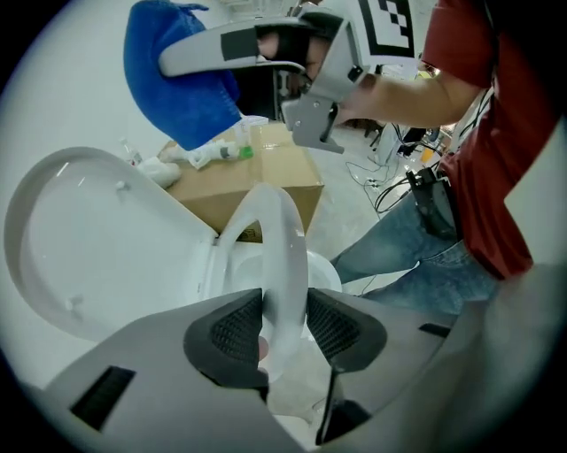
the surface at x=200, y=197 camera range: 39.2 cm
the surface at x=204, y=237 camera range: 46.3 cm
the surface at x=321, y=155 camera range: 169.0 cm
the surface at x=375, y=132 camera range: 206.6 cm
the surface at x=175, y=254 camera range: 34.2 cm
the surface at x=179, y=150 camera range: 47.9 cm
